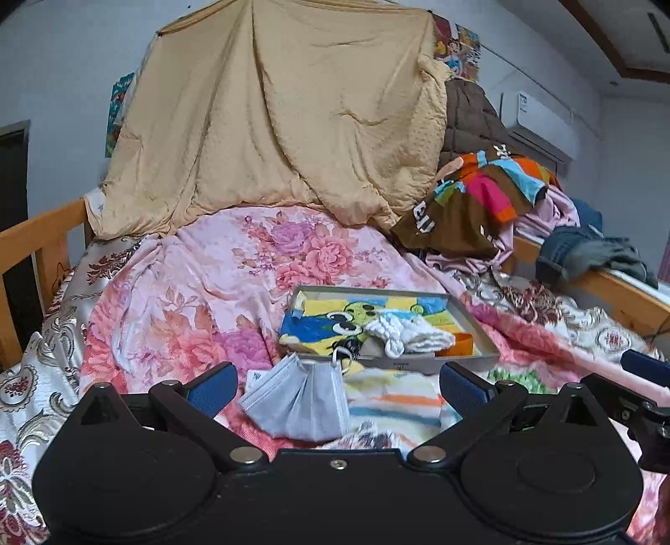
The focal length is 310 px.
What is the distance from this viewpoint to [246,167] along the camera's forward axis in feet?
2.945

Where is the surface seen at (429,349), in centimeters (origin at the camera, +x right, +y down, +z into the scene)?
(13.5, 9.0, 44.9)

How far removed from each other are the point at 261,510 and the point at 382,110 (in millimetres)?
1288

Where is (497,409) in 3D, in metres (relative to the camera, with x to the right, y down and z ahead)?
(0.045, 0.035, 0.077)

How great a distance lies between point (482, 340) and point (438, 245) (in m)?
0.363

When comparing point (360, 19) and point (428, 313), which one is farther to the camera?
point (360, 19)

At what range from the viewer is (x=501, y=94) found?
148.3 centimetres

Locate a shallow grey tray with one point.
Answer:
[473,325]

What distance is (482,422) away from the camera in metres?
0.071

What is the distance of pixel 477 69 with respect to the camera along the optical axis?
1372 millimetres

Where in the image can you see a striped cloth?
[394,400]

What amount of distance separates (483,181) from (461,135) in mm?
261

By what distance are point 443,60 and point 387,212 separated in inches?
43.77

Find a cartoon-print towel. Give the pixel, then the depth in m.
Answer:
(331, 315), 0.627 m

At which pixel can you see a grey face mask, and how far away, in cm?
(300, 400), 31.0 cm

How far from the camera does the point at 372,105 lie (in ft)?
3.629

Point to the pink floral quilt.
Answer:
(201, 294)

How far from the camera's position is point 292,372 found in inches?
13.17

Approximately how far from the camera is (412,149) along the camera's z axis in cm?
95.7

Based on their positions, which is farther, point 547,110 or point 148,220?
point 547,110

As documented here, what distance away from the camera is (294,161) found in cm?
97.1

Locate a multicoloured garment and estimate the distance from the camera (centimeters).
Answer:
(482, 193), 79.0 centimeters

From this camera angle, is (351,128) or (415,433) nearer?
(415,433)
